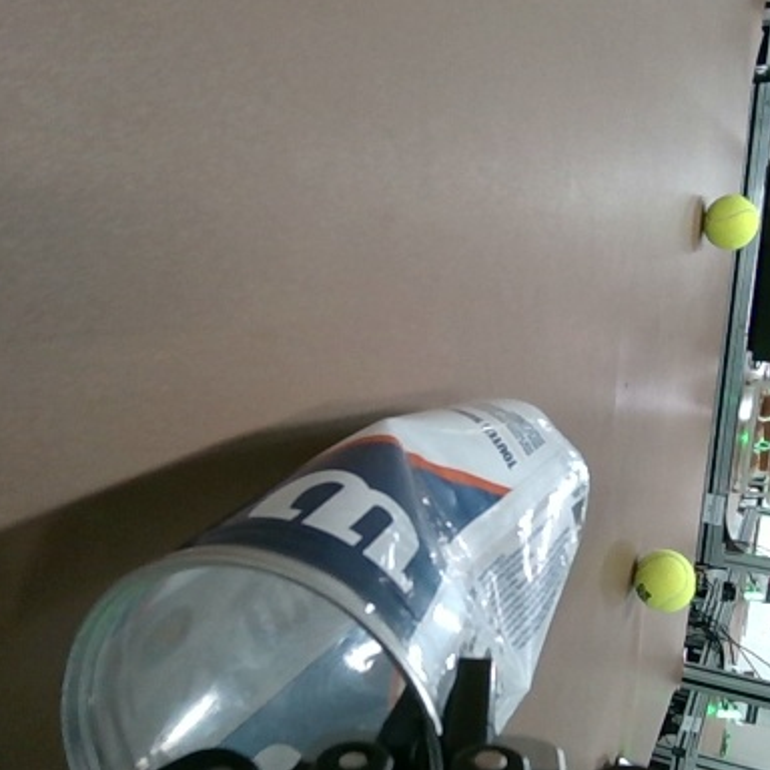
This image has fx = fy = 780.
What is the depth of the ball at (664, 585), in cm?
83.2
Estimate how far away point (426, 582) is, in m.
0.156
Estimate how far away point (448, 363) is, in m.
0.334
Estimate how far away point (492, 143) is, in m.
0.347
